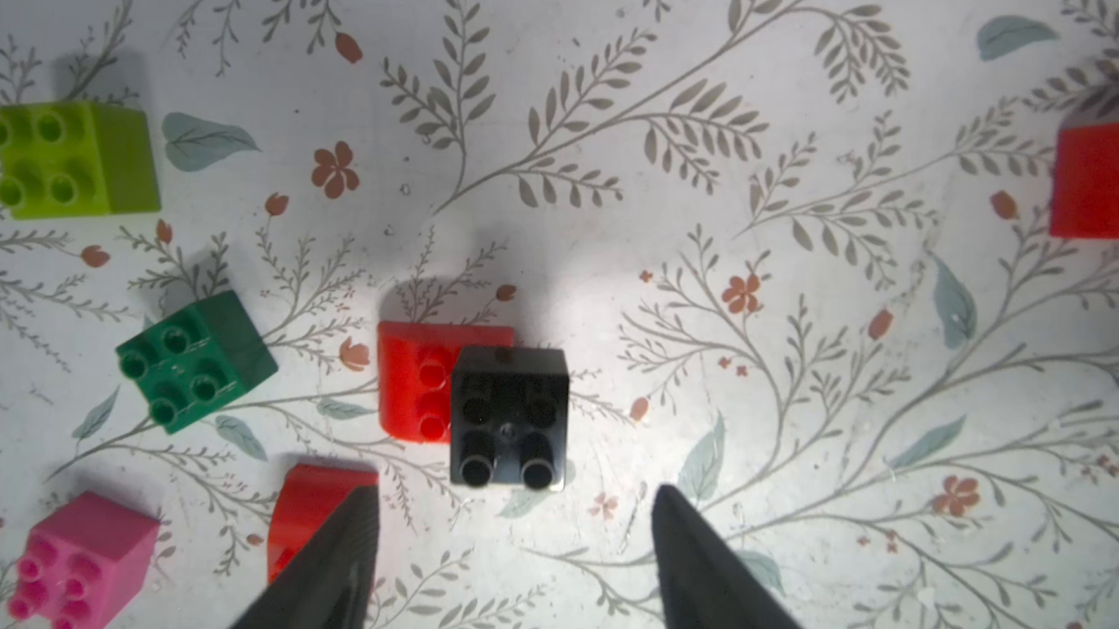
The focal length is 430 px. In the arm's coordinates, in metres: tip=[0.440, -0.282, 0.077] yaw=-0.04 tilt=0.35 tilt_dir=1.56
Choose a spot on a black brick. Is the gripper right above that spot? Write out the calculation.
Black brick: pixel (509, 413)
Where the gripper would land: (511, 455)
Offset right in the image ≈ 0.000 m
Offset up in the image ≈ 0.011 m
Image right, in the arm's axes = (cos(yaw), sin(yaw)) = (cos(-0.04), sin(-0.04)) = (0.999, -0.040)
Image up, in the arm's axes = (-sin(yaw), cos(yaw)) = (0.040, 0.999)
Move = offset right × image right + offset up × image up = 0.000 × (0.999, -0.040) + 0.011 × (0.040, 0.999) = (0.000, 0.011) m
Target = tip + move = (0.440, -0.282) + (0.000, 0.011) = (0.440, -0.271) m
Distance to move = √(0.000² + 0.011²) = 0.011 m
Lined up (within 0.02 m)? 0.011 < 0.02, so yes
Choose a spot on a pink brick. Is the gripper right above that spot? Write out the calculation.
Pink brick: pixel (84, 562)
Where the gripper would land: (511, 455)
Offset right in the image ≈ -0.149 m
Offset up in the image ≈ -0.051 m
Image right, in the arm's axes = (cos(yaw), sin(yaw)) = (cos(-0.04), sin(-0.04)) = (0.999, -0.040)
Image up, in the arm's axes = (-sin(yaw), cos(yaw)) = (0.040, 0.999)
Move = offset right × image right + offset up × image up = -0.149 × (0.999, -0.040) + (-0.051) × (0.040, 0.999) = (-0.151, -0.045) m
Target = tip + move = (0.440, -0.282) + (-0.151, -0.045) = (0.289, -0.327) m
Distance to move = √((-0.151)² + (-0.045)²) = 0.158 m
Lined up (within 0.02 m)? 0.158 ≥ 0.02, so no
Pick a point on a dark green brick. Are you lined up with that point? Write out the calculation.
Dark green brick: pixel (192, 359)
Where the gripper would land: (511, 455)
Offset right in the image ≈ -0.101 m
Offset up in the image ≈ 0.018 m
Image right, in the arm's axes = (cos(yaw), sin(yaw)) = (cos(-0.04), sin(-0.04)) = (0.999, -0.040)
Image up, in the arm's axes = (-sin(yaw), cos(yaw)) = (0.040, 0.999)
Move = offset right × image right + offset up × image up = -0.101 × (0.999, -0.040) + 0.018 × (0.040, 0.999) = (-0.100, 0.022) m
Target = tip + move = (0.440, -0.282) + (-0.100, 0.022) = (0.340, -0.260) m
Distance to move = √((-0.100)² + 0.022²) = 0.102 m
Lined up (within 0.02 m)? 0.102 ≥ 0.02, so no
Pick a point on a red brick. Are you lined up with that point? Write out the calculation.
Red brick: pixel (414, 378)
Where the gripper would land: (511, 455)
Offset right in the image ≈ -0.031 m
Offset up in the image ≈ 0.013 m
Image right, in the arm's axes = (cos(yaw), sin(yaw)) = (cos(-0.04), sin(-0.04)) = (0.999, -0.040)
Image up, in the arm's axes = (-sin(yaw), cos(yaw)) = (0.040, 0.999)
Move = offset right × image right + offset up × image up = -0.031 × (0.999, -0.040) + 0.013 × (0.040, 0.999) = (-0.030, 0.014) m
Target = tip + move = (0.440, -0.282) + (-0.030, 0.014) = (0.410, -0.268) m
Distance to move = √((-0.030)² + 0.014²) = 0.033 m
Lined up (within 0.02 m)? 0.033 ≥ 0.02, so no
